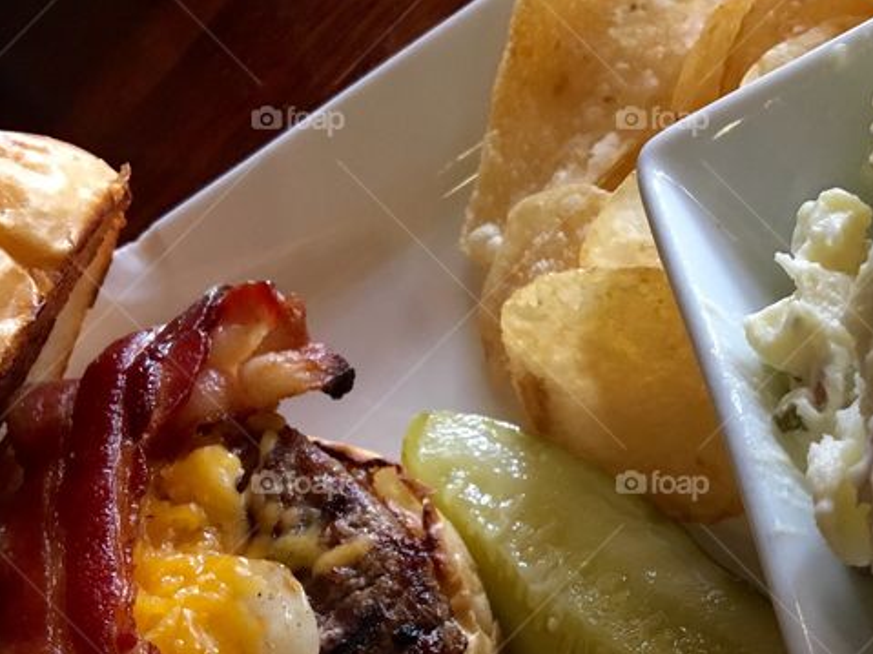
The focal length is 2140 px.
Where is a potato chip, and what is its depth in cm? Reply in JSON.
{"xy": [620, 385], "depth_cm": 28.4}
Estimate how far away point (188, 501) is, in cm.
28.2
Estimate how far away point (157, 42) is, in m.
0.351
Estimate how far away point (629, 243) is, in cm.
28.3
